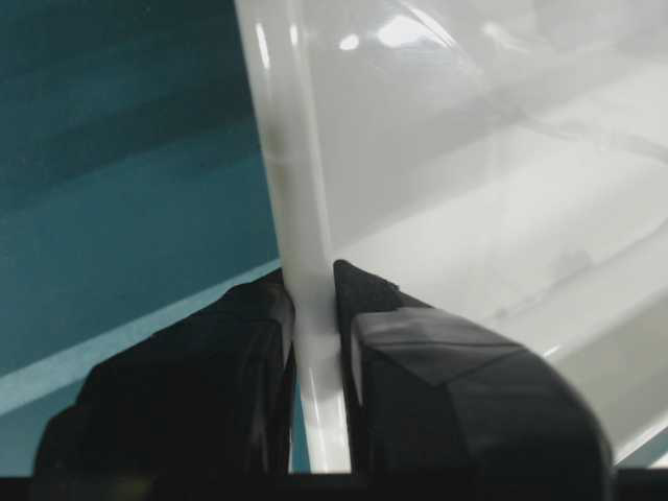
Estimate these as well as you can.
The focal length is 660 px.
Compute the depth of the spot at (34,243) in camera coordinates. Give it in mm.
Around 183 millimetres

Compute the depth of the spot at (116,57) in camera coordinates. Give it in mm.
Around 174 millimetres

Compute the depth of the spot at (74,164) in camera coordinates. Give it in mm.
Around 181 millimetres

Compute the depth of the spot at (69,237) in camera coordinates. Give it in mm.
Around 188 millimetres

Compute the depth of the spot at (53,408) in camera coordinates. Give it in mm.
Around 206 millimetres

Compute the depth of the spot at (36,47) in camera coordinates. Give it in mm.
Around 164 millimetres

